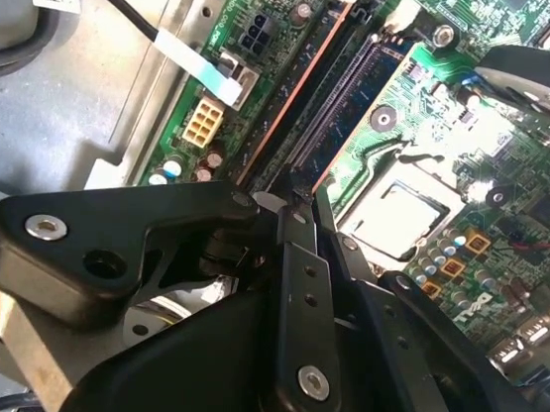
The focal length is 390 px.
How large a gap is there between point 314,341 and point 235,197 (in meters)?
0.053

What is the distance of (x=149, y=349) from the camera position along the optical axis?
64 mm

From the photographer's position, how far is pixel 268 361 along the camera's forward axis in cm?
6.7

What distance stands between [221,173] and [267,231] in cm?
6.7

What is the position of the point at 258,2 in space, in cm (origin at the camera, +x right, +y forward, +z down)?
(-0.6, 15.0, -7.8)

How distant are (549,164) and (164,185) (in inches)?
7.21

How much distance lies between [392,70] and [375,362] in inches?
4.54

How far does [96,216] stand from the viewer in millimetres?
80

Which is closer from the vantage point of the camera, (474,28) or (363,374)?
(363,374)

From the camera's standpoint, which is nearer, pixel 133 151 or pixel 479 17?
pixel 479 17

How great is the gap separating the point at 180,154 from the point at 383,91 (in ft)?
0.296

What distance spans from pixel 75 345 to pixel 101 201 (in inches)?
1.25

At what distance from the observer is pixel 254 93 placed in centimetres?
16.5

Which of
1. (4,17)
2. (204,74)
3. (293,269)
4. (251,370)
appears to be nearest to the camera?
(251,370)

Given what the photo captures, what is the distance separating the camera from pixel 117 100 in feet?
0.607

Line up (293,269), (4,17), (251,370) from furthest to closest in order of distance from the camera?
(4,17)
(293,269)
(251,370)

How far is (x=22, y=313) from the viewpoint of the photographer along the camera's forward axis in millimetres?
66

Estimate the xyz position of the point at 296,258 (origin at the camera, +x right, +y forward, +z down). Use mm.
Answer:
(5, 98, 13)

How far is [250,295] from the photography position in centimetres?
8.7

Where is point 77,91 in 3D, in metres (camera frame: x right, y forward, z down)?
(-0.091, 0.183, -0.053)

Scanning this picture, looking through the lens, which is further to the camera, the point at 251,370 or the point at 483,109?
the point at 483,109

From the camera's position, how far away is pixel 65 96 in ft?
0.604

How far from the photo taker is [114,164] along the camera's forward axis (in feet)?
0.641
